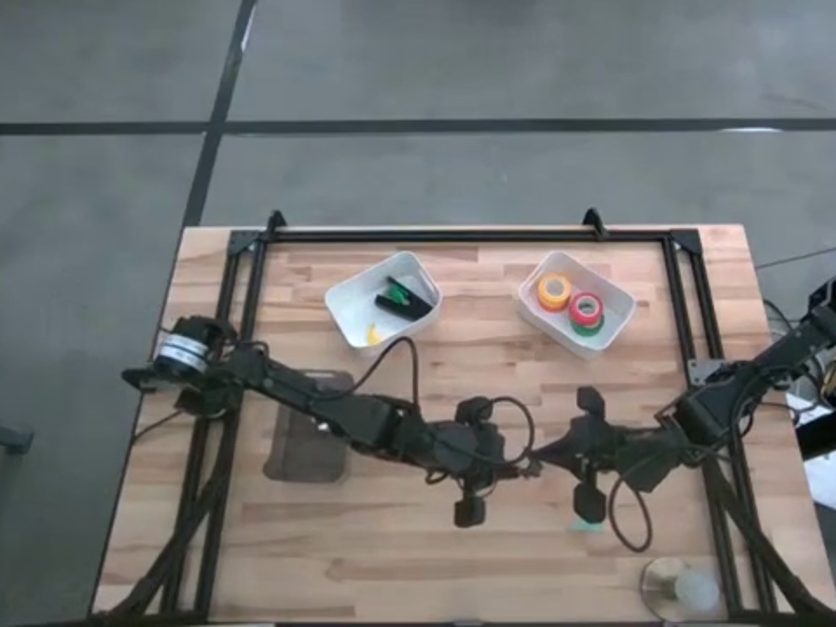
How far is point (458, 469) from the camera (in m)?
0.750
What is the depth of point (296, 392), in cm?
68.8
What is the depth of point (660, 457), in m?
0.659
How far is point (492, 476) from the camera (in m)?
0.772
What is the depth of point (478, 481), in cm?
76.3
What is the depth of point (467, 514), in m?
0.734
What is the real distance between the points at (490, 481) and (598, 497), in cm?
14.8
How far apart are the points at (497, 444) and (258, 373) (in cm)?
31.8
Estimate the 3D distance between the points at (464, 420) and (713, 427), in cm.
34.0
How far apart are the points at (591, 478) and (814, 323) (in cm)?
34.4
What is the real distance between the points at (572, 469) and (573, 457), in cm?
2.0
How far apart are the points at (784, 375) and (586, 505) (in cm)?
29.7
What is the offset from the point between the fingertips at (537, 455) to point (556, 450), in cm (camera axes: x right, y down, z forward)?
2.6, -1.2, -1.7
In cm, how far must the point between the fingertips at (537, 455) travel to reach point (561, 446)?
4.6
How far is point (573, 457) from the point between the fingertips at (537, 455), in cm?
7.2
